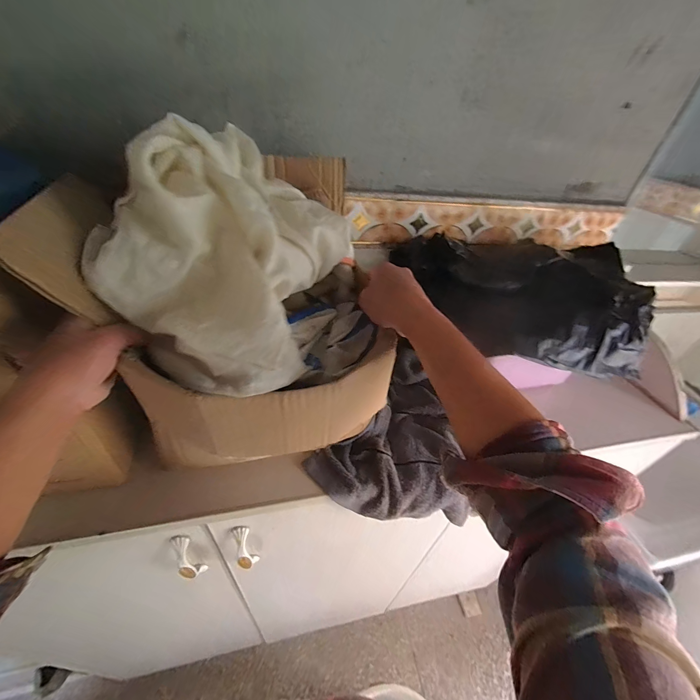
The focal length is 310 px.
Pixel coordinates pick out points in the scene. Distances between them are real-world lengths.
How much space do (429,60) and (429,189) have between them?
6.59 inches

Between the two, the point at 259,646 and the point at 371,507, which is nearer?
the point at 371,507

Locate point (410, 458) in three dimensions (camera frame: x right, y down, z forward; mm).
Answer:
(84, 150, 429)

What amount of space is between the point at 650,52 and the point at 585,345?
474 mm

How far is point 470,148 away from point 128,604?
130.1 cm

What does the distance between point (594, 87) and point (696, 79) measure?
19.2 cm

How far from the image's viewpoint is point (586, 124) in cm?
52.3

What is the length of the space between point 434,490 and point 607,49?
69.5cm

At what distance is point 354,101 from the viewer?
44.0 centimetres

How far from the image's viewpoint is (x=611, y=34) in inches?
17.83

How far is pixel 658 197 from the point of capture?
109.5 centimetres

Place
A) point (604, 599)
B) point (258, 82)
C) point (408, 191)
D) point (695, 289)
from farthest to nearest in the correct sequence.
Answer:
point (695, 289) > point (408, 191) > point (258, 82) > point (604, 599)

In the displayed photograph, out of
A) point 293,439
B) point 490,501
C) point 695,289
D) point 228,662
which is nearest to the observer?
point 490,501

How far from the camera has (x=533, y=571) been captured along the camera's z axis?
0.639 feet

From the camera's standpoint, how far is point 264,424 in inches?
10.71

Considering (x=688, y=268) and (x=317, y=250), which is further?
(x=688, y=268)

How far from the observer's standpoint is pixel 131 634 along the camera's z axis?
0.834 m

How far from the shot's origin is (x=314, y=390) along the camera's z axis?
0.858 ft

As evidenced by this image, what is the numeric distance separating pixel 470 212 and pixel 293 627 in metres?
1.148

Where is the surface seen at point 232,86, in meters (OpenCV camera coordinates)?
(-0.152, -0.341, 0.401)

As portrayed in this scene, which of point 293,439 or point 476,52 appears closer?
point 293,439

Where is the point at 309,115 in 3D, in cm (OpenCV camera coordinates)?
(-5.8, -33.7, 44.5)

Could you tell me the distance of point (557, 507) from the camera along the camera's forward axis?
205 mm
